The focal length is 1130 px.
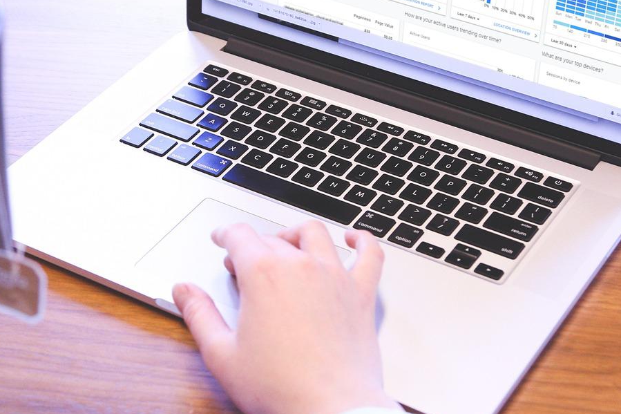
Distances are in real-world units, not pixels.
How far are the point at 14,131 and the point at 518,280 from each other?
1.35 feet

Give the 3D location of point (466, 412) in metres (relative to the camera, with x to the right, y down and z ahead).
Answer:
(0.09, 0.12, 0.67)

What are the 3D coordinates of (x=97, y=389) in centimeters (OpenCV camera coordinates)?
(-13, 11, 70)

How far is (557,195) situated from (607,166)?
51 millimetres

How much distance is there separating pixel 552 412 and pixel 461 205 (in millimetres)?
172

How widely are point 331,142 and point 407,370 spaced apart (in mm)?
223

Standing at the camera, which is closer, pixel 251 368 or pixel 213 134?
pixel 251 368

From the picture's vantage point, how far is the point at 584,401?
69 centimetres

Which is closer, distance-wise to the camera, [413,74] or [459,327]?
[459,327]

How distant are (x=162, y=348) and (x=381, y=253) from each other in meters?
0.15

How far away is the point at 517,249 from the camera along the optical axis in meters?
0.76

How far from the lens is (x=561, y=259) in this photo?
760mm

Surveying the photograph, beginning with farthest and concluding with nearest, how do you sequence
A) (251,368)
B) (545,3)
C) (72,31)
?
1. (72,31)
2. (545,3)
3. (251,368)

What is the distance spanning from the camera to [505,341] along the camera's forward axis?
71cm

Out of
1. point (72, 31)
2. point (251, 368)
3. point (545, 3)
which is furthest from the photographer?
point (72, 31)

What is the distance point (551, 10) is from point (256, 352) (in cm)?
32

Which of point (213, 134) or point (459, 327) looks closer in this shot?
point (459, 327)

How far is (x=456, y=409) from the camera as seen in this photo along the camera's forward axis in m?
0.67

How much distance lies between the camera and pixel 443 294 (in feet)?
2.41

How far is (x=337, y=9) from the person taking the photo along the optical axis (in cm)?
88

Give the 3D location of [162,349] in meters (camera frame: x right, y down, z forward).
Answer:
(-0.09, 0.09, 0.72)

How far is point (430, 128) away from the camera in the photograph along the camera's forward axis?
2.83ft

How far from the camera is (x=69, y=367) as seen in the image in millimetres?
711
